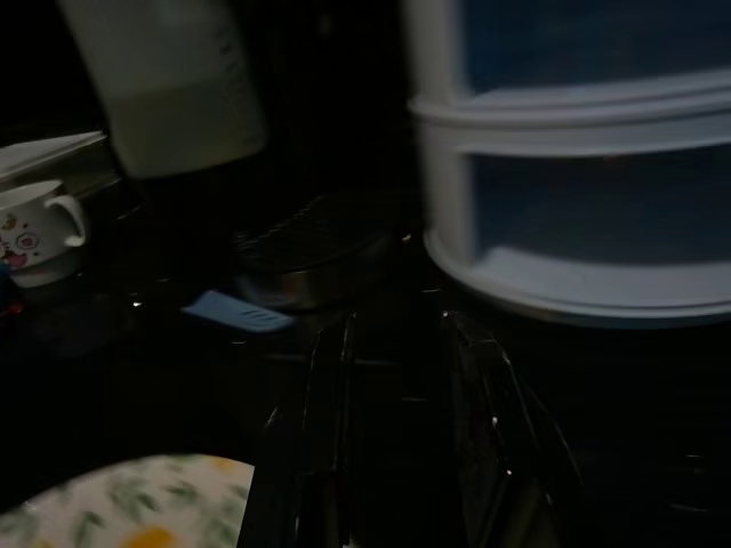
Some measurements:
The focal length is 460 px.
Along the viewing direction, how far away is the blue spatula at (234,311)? about 12.8 in
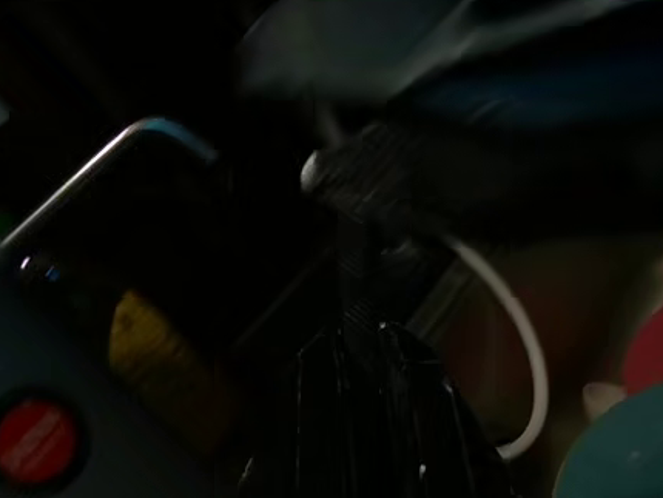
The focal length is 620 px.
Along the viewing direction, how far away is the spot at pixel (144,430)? about 11.9 in
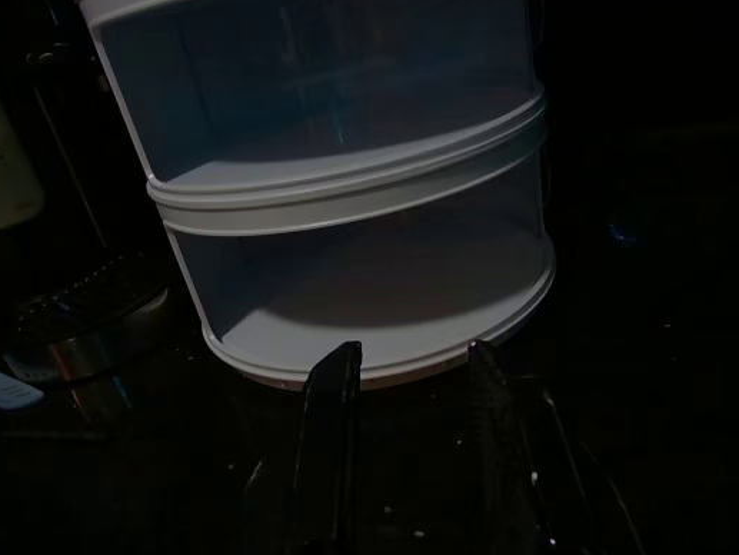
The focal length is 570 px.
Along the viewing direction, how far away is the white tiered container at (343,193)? about 10.0 in
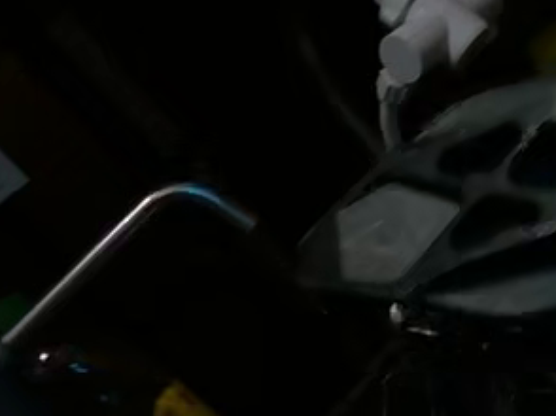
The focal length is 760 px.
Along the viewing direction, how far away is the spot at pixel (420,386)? about 3.2 in
